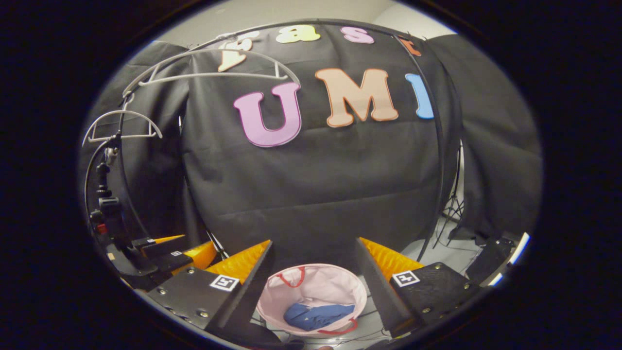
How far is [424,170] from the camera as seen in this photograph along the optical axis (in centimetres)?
65.5

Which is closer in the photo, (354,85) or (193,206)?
(354,85)

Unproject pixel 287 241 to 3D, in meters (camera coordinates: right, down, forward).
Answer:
(-0.121, 0.353, 0.711)

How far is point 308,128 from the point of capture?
24.19 inches

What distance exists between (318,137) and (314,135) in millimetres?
16

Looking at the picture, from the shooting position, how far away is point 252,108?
592mm

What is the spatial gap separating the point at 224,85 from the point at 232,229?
0.82 meters

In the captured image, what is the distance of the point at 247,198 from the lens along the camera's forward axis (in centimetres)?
67.0

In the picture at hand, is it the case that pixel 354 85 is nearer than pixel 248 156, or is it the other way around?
pixel 354 85

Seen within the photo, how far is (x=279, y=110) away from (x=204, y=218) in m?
0.71

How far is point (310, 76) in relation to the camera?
53.1 centimetres

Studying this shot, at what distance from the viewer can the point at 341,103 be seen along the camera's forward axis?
0.55 m

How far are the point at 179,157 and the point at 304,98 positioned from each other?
0.68m

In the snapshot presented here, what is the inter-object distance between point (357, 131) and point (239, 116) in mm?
539

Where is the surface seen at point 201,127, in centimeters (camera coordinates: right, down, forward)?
(-55.9, -29.5, 60.2)

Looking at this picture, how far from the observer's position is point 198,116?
0.58m

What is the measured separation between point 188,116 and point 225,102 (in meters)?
0.24

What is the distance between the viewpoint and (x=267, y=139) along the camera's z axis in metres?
0.64

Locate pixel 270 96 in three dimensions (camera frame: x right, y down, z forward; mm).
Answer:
(-182, -405, 574)

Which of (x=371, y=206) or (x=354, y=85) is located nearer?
(x=354, y=85)

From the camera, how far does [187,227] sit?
55.9 centimetres
